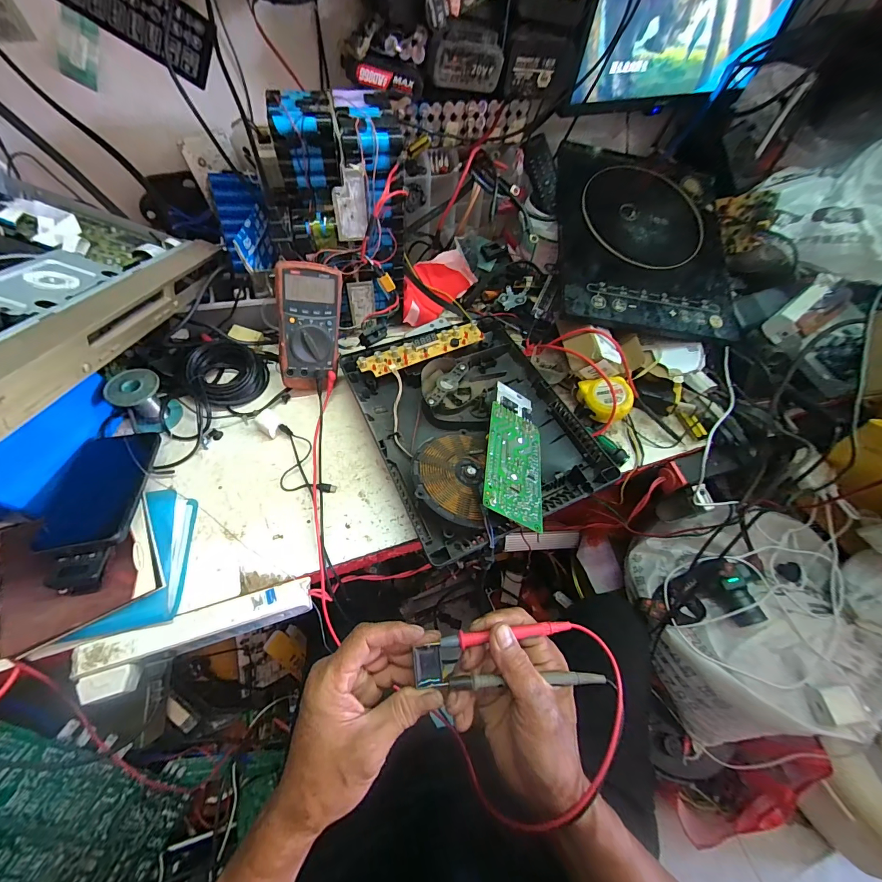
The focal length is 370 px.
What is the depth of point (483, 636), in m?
0.315
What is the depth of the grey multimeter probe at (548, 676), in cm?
30.3
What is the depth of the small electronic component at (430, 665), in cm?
30.4
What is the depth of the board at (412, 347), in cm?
58.4
